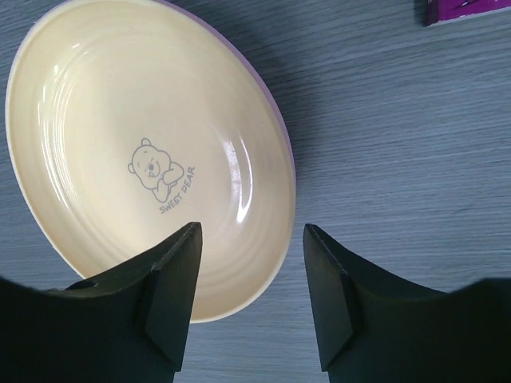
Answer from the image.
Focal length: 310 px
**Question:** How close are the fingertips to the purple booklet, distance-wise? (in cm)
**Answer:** about 13.0 cm

